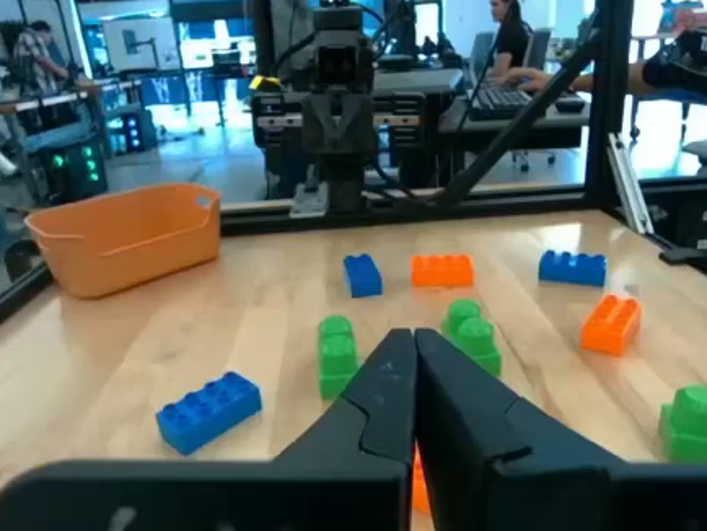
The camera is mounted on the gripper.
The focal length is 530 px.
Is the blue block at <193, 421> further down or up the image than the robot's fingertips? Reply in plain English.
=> The blue block at <193, 421> is further down in the image.
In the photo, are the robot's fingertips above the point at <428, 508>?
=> Yes.
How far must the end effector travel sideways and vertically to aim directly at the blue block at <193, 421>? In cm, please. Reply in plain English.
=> Move 12.0 cm to the left and 15.2 cm down to align with the blue block at <193, 421>.
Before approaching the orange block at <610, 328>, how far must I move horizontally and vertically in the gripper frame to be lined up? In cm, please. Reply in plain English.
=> In gripper coordinates, pointing the fingers straight at the orange block at <610, 328> calls for a shift of 18.1 cm to the right and 12.6 cm down.
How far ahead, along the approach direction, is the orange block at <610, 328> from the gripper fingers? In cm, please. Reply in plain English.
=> Something like 27.3 cm.
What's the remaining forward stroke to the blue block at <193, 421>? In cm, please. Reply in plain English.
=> The blue block at <193, 421> is 18.9 cm ahead.
